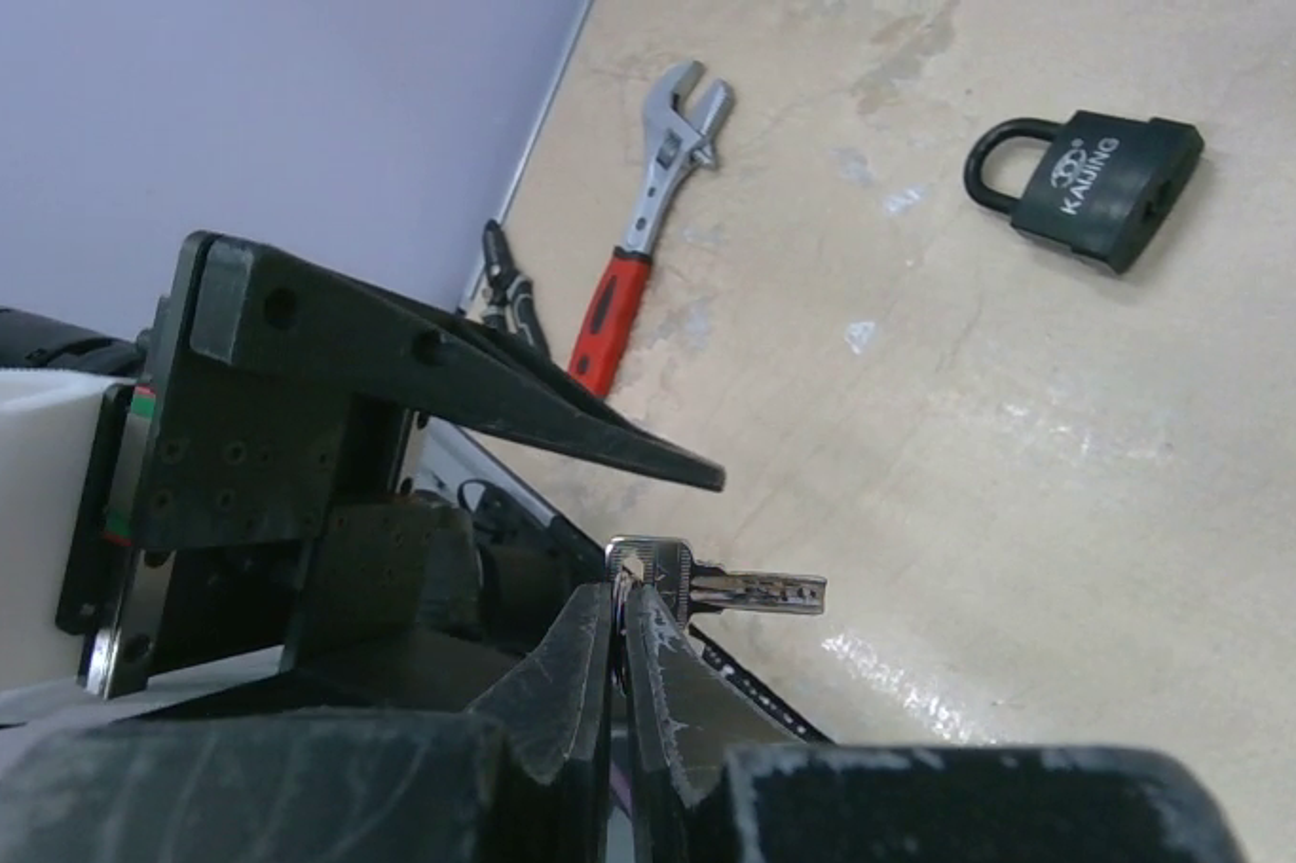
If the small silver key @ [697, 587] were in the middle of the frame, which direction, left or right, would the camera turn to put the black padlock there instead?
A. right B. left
A.
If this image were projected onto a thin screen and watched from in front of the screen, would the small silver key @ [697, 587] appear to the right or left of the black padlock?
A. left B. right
A.
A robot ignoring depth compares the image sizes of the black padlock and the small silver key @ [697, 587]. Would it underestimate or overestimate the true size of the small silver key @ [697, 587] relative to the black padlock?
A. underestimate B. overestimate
B.
